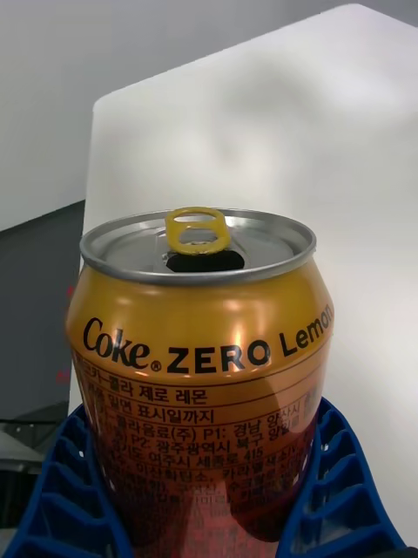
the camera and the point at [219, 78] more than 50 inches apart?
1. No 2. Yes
1
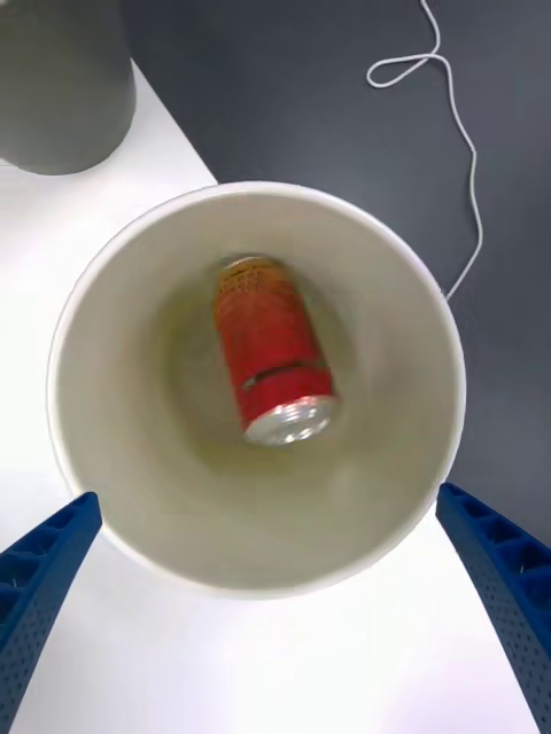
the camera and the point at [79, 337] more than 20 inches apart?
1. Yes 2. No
2
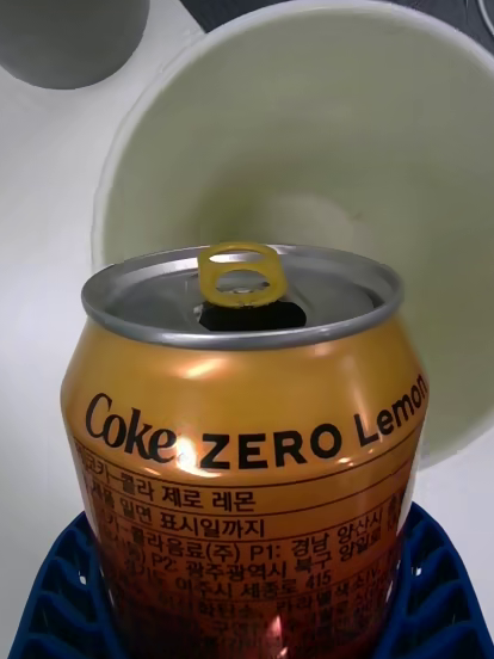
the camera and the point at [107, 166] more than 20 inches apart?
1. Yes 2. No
2
